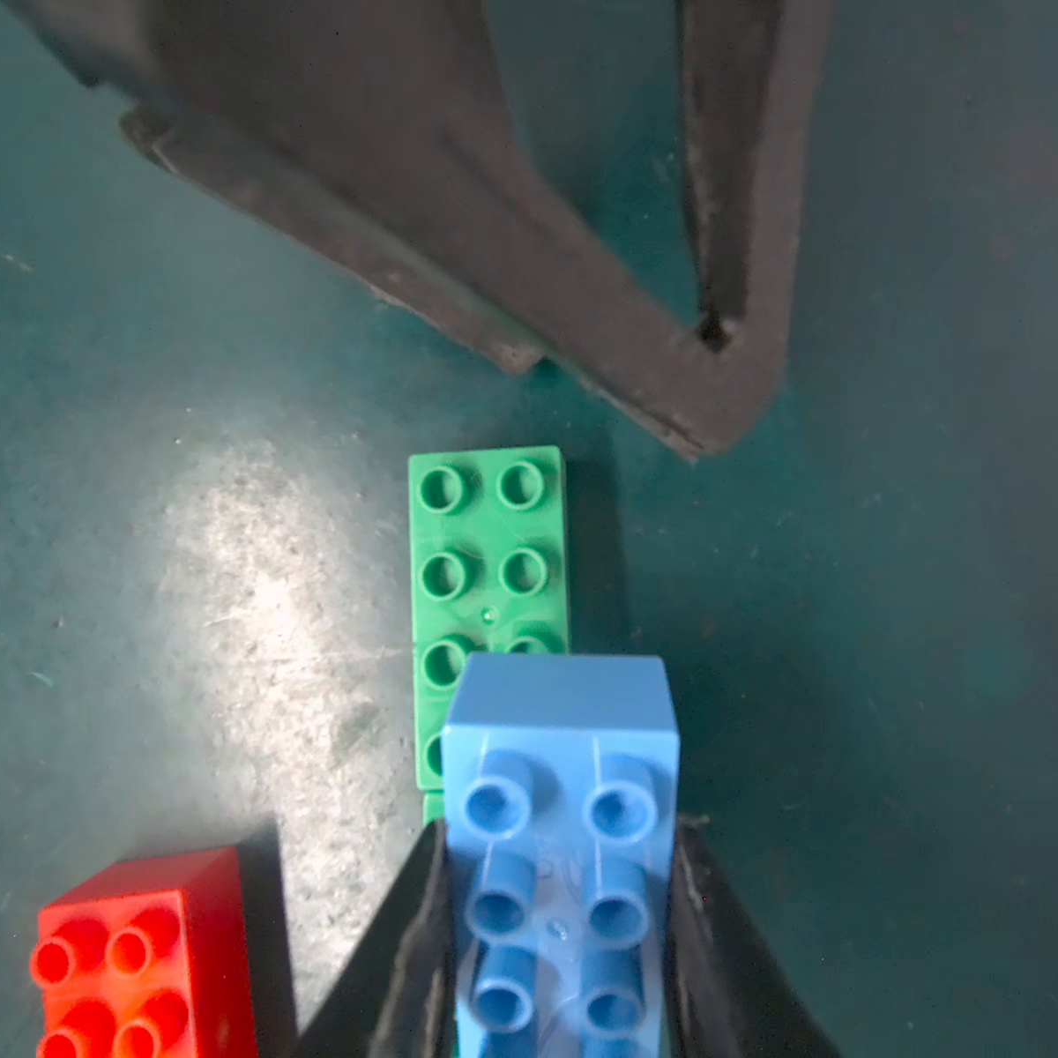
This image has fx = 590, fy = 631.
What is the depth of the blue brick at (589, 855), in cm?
7.8
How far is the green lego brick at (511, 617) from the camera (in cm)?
12.1
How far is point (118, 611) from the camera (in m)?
0.15
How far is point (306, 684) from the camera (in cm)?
14.7
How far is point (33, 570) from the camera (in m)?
0.15
